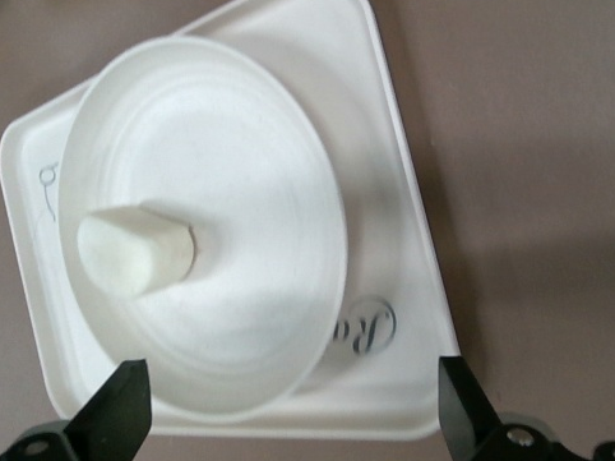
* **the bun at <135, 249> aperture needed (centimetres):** 6.2
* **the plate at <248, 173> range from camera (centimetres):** 26.4
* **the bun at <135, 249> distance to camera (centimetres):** 25.7
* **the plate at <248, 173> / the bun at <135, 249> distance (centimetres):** 7.1
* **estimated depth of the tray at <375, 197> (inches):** 9.1
